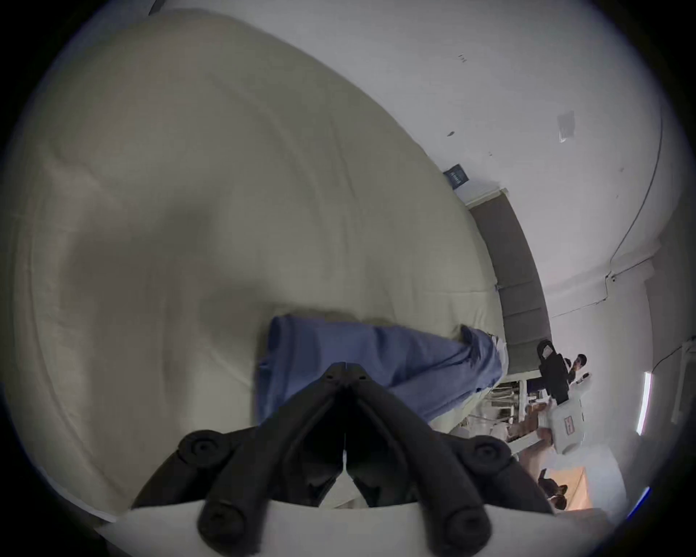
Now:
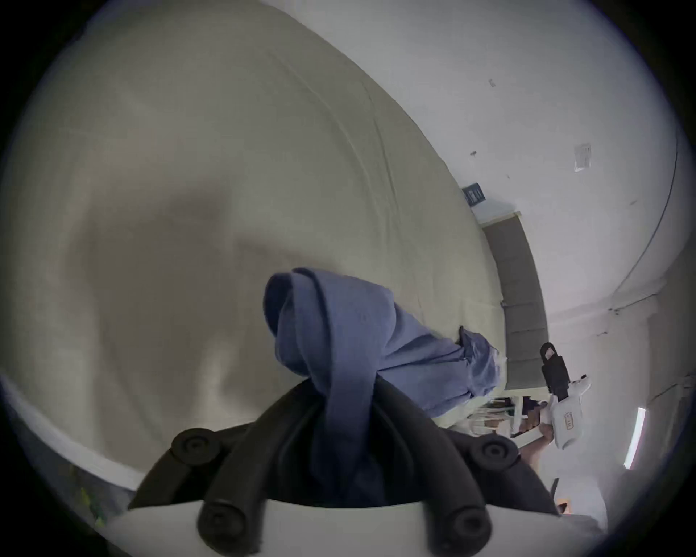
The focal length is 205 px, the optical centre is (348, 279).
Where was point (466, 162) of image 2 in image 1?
[444, 144]
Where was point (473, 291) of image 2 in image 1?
[463, 284]
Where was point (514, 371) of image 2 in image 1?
[515, 356]
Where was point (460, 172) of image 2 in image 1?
[439, 155]
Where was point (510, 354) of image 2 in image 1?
[510, 338]
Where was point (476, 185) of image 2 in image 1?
[458, 166]
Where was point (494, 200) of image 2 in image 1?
[478, 180]
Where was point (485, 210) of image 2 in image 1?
[470, 191]
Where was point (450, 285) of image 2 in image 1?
[436, 288]
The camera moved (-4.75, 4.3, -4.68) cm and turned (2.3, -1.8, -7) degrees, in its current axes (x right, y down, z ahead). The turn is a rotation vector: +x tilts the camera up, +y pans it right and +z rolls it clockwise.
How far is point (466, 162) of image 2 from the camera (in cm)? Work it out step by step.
Match in image 1: (444, 144)
Lens distortion: too large to triangulate
Depth by eye ≈ 93.9 cm
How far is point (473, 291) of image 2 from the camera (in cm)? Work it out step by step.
Match in image 1: (463, 284)
Lens distortion: too large to triangulate
Depth by eye ≈ 59.0 cm
